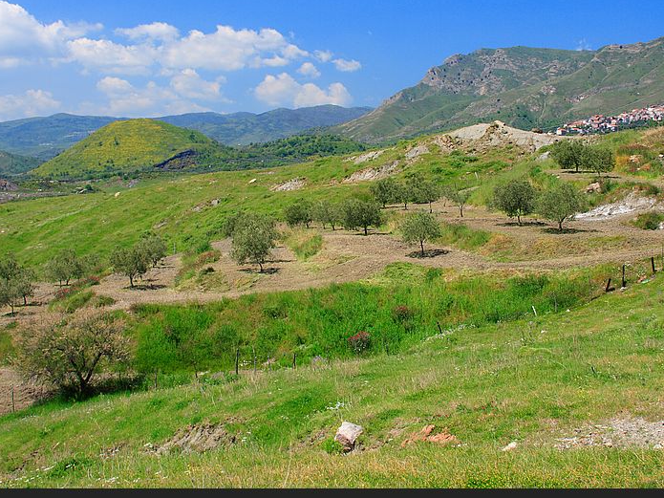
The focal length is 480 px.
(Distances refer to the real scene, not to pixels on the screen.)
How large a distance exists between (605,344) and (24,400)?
1390 inches

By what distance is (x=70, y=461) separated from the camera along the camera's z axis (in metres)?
20.9

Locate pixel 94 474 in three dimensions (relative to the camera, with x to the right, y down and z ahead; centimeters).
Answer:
(-829, 787, 1710)

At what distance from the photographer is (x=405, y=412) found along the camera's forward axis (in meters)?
15.9

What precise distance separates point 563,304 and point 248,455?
23.8 meters

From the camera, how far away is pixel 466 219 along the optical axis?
53.7 meters

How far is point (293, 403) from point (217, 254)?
39.6 metres

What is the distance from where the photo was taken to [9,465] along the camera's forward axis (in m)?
22.7

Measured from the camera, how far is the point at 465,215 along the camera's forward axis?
57213 mm

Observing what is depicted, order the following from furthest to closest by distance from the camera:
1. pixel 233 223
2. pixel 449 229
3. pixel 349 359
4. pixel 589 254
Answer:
pixel 233 223, pixel 449 229, pixel 589 254, pixel 349 359

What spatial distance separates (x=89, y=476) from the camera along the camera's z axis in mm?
16264

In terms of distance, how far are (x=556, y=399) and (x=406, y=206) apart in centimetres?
5812

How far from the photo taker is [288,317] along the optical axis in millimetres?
36794

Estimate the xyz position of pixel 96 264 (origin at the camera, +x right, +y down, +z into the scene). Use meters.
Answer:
(-33.43, 2.17, 69.32)

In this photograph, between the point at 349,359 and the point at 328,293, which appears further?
the point at 328,293

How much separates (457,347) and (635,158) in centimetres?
4877

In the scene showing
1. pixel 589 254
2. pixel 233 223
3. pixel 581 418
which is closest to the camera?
pixel 581 418

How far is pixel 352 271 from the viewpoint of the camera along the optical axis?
41.0m

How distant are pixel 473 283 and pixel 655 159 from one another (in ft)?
129

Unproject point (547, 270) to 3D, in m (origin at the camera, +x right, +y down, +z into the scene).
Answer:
(15.43, 1.50, 33.35)

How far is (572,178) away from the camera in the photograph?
57.8 m

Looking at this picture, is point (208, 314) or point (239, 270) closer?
point (208, 314)

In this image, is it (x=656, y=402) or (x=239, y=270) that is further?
(x=239, y=270)
